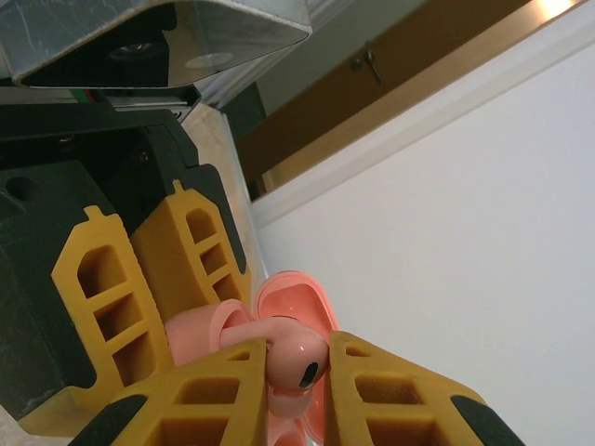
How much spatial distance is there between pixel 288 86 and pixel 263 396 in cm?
297.9

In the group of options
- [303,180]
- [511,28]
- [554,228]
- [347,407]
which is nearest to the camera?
[347,407]

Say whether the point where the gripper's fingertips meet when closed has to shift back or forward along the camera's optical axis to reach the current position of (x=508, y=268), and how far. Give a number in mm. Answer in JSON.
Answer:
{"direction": "forward", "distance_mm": 443}

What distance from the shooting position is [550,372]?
49.2 cm

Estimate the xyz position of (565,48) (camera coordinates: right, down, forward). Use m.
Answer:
(0.400, -0.255, 0.538)

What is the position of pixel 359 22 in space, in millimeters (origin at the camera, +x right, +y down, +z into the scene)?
(450, -1391, 2555)

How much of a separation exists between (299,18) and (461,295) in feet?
1.926

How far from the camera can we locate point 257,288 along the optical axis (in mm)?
647

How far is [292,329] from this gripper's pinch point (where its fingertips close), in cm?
0.9

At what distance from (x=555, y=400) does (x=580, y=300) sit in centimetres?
13.7

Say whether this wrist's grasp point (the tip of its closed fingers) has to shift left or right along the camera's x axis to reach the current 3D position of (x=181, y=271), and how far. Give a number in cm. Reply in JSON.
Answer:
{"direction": "left", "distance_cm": 3.5}

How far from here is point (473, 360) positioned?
54.8 cm

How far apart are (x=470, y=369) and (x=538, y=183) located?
0.963ft

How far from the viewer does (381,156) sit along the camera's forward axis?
0.682 metres

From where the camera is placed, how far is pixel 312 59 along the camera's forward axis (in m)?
2.743

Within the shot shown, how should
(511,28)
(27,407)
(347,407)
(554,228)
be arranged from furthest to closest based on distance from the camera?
(511,28), (554,228), (27,407), (347,407)

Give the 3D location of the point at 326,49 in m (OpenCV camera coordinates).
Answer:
(0.232, -1.258, 2.682)

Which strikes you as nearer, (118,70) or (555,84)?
(118,70)

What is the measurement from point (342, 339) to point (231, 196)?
0.637 metres

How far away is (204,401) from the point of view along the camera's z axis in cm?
7.3

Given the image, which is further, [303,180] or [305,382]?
[303,180]

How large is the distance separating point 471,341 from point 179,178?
0.571m

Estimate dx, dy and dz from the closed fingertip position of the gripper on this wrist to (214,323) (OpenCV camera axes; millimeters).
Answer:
(-22, -7, 2)

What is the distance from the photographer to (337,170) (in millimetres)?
732

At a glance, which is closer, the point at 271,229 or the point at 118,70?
the point at 118,70

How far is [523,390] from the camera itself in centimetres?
50.7

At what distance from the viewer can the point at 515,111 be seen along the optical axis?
56.3 centimetres
